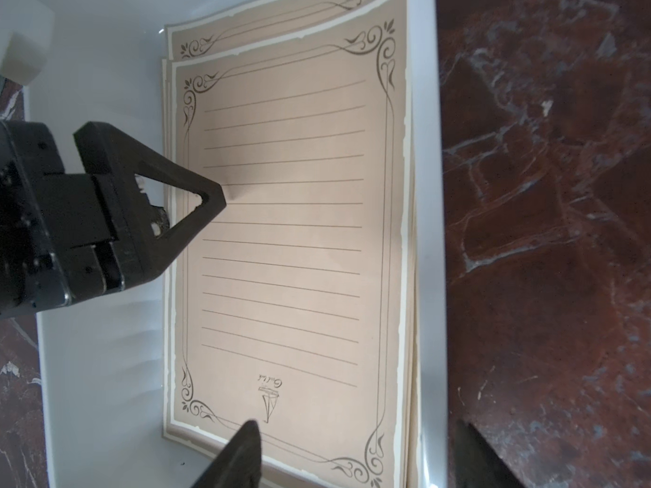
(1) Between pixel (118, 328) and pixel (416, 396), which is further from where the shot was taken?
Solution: pixel (118, 328)
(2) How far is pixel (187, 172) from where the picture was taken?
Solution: 19.0 centimeters
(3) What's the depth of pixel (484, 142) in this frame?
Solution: 14.9 centimeters
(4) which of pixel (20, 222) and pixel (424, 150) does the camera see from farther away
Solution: pixel (20, 222)
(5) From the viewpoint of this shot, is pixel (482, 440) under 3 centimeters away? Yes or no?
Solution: no
